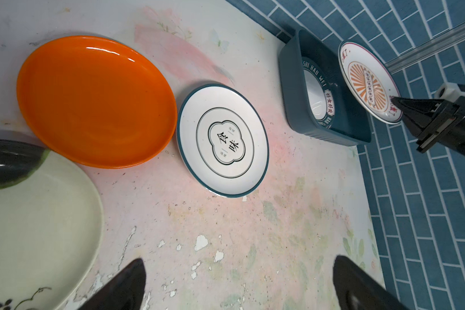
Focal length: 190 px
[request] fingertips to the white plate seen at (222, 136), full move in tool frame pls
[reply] Left 2.5 centimetres, down 3.5 centimetres, forward 24.7 centimetres
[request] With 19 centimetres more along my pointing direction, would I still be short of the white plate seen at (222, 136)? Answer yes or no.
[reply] Yes
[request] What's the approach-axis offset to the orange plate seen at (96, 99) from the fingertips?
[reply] Approximately 17.1 centimetres
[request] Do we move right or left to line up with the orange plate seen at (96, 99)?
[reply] Left
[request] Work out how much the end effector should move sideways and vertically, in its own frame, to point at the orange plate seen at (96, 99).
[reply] Left 16.5 centimetres, up 4.0 centimetres
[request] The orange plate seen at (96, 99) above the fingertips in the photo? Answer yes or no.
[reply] Yes
